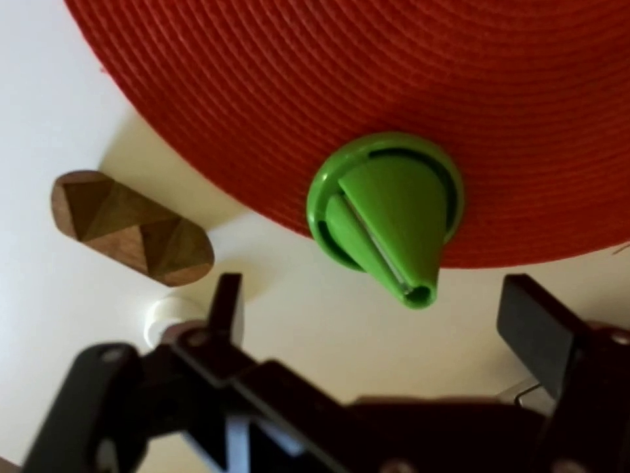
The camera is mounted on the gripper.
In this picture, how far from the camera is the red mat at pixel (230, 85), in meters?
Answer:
The red mat at pixel (230, 85) sits about 0.197 meters away.
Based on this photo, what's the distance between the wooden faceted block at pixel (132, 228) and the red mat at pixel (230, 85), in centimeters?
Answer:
7.4 centimeters
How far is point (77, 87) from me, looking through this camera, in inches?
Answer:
7.6 inches from the camera.
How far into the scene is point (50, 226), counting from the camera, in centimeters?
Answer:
Point (50, 226) sits about 22.6 centimeters away.
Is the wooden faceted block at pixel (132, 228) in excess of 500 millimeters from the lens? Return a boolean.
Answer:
false
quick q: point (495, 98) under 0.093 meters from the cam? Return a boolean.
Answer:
false
